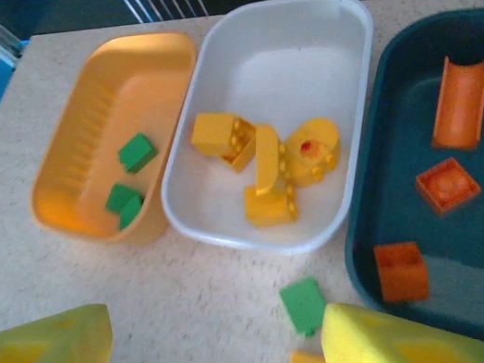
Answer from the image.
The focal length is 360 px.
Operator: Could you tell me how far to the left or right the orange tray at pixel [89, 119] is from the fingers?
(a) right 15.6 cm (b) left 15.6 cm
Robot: (b)
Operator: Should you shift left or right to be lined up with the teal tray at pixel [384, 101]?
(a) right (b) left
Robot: (a)
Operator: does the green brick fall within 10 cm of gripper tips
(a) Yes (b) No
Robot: (b)
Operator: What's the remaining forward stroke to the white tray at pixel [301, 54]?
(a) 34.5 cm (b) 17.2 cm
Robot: (a)
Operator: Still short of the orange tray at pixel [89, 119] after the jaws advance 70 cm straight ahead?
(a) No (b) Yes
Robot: (a)
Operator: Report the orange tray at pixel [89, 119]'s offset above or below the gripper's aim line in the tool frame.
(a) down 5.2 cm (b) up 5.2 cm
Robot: (a)
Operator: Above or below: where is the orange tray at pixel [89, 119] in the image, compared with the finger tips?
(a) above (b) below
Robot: (a)
